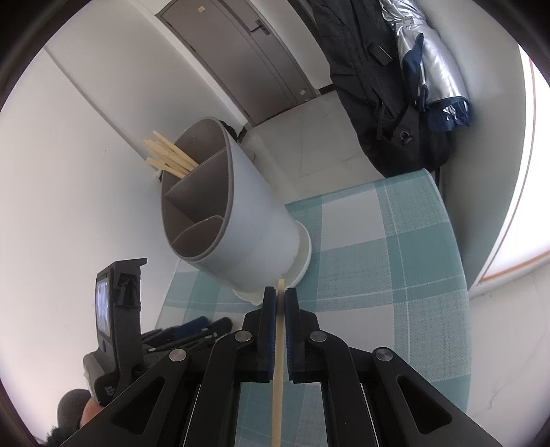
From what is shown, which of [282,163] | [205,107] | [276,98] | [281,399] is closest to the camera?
[281,399]

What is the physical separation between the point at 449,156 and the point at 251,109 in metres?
2.371

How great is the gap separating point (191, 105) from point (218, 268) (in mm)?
1975

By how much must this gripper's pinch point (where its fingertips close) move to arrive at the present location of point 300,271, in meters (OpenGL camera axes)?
(0.019, 0.003, -0.085)

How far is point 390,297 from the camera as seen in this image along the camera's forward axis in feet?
0.531

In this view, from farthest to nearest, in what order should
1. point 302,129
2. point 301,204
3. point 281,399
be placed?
point 302,129 > point 301,204 > point 281,399

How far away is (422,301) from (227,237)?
0.547 ft

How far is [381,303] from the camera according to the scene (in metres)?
0.164

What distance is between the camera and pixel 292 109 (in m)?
2.020

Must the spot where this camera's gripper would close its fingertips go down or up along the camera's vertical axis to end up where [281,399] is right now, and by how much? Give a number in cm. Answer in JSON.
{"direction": "down", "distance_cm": 6.0}

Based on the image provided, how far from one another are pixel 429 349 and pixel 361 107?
1.096 ft

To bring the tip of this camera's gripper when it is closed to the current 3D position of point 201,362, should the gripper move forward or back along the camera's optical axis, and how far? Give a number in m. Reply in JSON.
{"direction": "back", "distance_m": 0.065}

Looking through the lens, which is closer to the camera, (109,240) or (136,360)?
(136,360)

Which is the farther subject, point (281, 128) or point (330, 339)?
point (281, 128)

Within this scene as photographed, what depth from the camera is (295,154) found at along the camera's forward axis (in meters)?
1.311

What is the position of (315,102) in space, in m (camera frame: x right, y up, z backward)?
(0.346, 1.379, -1.810)

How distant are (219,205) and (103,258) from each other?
0.965 metres

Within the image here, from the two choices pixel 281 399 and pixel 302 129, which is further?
pixel 302 129

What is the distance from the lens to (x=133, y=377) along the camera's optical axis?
0.105 metres

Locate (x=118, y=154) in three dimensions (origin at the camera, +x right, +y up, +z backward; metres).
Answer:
(-0.928, 0.478, -0.872)

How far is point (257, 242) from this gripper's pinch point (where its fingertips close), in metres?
0.061

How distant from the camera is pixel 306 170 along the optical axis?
1.139 m

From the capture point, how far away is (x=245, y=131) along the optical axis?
7.399 feet

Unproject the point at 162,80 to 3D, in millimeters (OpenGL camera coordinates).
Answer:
(-1012, 1344, -1212)

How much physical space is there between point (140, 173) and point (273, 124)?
4.753 ft

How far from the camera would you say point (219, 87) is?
1844mm

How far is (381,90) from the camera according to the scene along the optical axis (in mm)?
228
